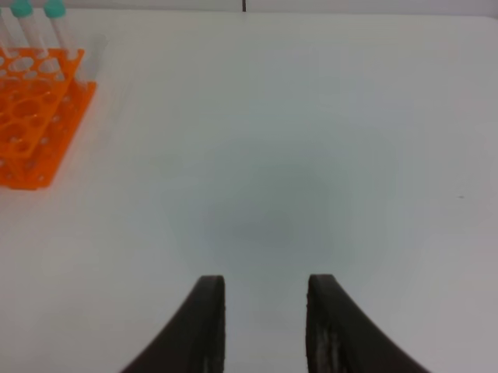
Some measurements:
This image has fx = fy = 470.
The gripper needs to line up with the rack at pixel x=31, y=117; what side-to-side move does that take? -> For the rack at pixel x=31, y=117: 20.2 cm left.
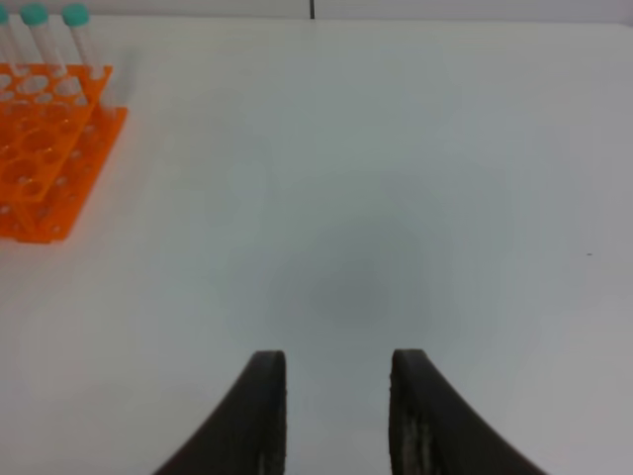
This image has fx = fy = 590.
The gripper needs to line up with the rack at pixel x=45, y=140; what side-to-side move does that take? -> For the rack at pixel x=45, y=140: 20.4 cm left.
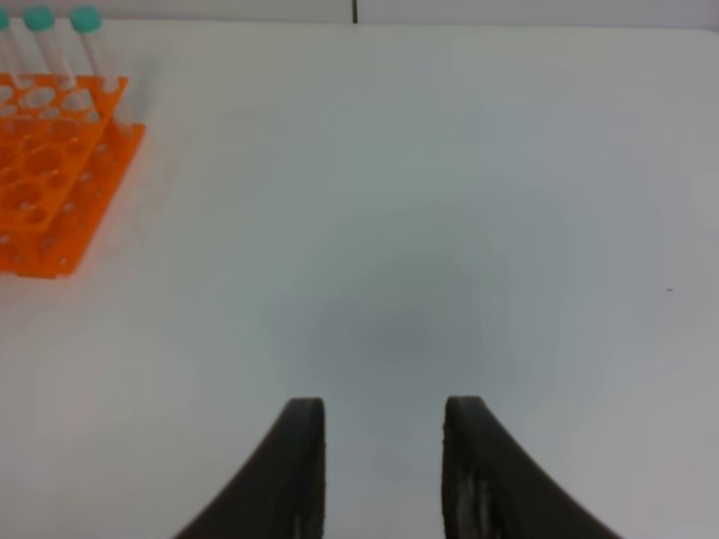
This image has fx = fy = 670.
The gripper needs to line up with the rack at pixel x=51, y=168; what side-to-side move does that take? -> For the rack at pixel x=51, y=168: 20.5 cm left.
